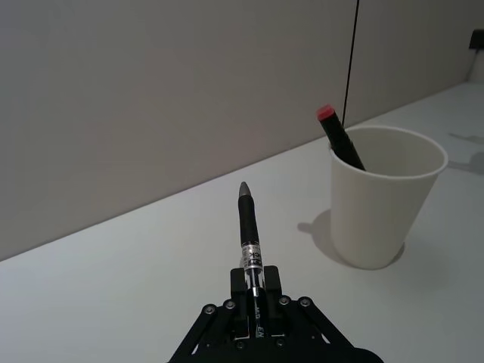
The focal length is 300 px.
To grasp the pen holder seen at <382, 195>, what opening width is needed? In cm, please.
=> 7.9 cm
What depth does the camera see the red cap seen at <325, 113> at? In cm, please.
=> 22.3 cm
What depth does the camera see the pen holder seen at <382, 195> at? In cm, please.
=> 21.9 cm
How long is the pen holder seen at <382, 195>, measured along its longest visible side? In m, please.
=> 0.125 m
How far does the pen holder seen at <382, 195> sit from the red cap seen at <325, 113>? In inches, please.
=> 2.9 in
